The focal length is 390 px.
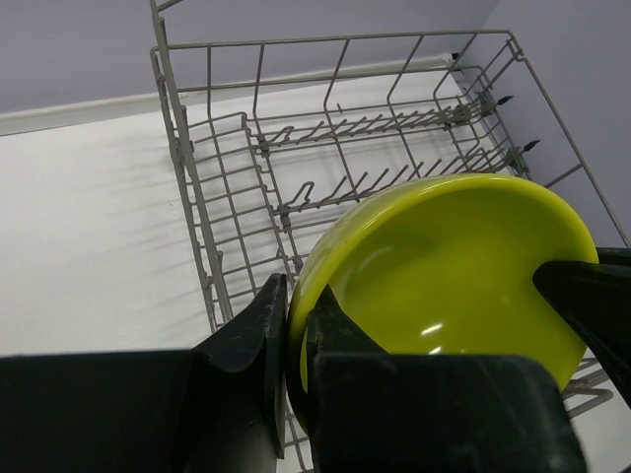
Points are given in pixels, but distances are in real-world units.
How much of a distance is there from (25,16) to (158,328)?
0.365 meters

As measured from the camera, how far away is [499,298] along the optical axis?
16.0 cm

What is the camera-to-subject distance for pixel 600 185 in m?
0.584

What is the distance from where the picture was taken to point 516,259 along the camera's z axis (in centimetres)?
14.9

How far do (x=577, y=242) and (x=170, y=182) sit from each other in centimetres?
49.2

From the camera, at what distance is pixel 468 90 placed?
675mm

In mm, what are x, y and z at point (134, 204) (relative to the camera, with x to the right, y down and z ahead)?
(-237, -48, 496)

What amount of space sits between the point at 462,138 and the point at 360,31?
23.6cm

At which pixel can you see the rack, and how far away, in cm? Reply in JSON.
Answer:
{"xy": [212, 177], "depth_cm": 50.5}

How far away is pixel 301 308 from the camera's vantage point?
0.106 metres

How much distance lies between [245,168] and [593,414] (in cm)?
59.2

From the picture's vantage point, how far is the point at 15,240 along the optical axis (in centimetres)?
44.8

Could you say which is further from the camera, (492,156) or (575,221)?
(492,156)

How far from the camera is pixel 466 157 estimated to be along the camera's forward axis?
23.85 inches

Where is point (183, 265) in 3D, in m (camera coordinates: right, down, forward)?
(-0.169, 0.030, 0.482)

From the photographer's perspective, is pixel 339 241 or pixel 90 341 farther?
pixel 90 341

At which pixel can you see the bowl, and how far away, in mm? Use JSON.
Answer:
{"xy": [454, 267], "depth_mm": 165}

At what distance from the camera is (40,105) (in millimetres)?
514

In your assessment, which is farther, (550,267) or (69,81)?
(69,81)
